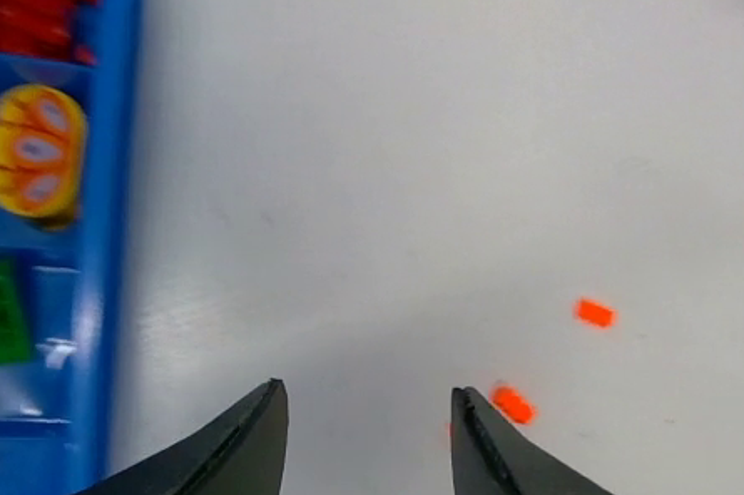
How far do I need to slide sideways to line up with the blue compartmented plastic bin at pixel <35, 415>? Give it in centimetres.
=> Close to 17 cm left.
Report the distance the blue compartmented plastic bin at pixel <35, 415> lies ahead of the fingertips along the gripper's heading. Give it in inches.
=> 3 in or so.
